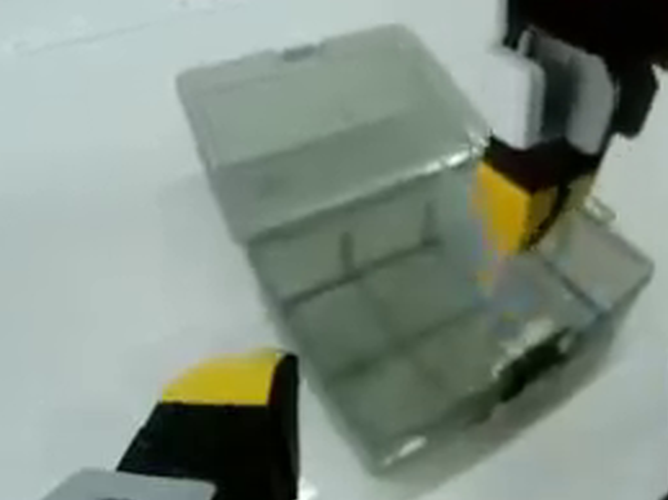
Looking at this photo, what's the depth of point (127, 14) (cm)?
54.3 cm
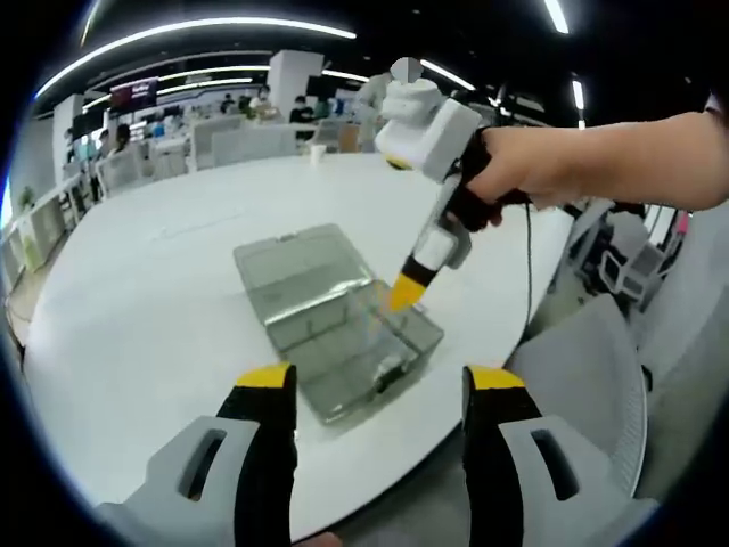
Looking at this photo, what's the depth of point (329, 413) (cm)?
20.6 cm
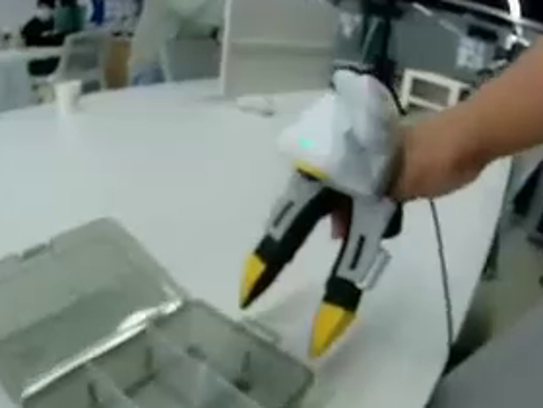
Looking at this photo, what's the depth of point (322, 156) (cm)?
26.3 cm
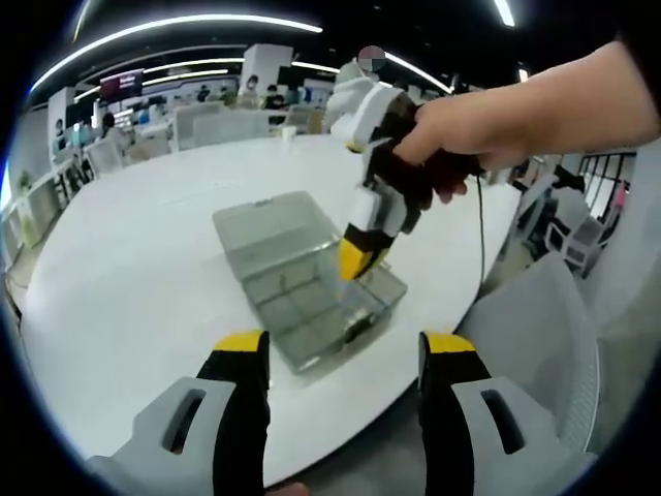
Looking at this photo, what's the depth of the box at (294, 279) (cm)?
28.3 cm
